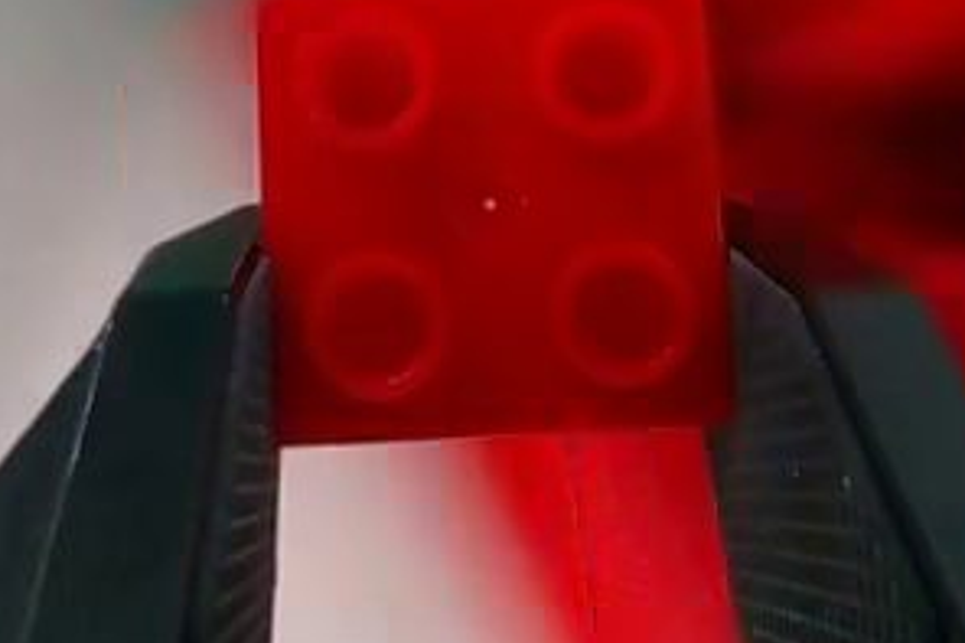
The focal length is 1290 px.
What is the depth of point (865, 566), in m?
0.063
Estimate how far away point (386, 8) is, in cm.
8.8
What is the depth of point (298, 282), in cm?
8.7
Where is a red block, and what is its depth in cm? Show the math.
Location: (487, 155)
Edges: (265, 218), (717, 194)
Size in pixels = sqrt((717 - 265)^2 + (218 - 194)^2) = 453 px
Actual size ≈ 3.0 cm
Depth = focal length * actual size / size in pixels = 1290 * 3.0 / 453 = 8.5 cm
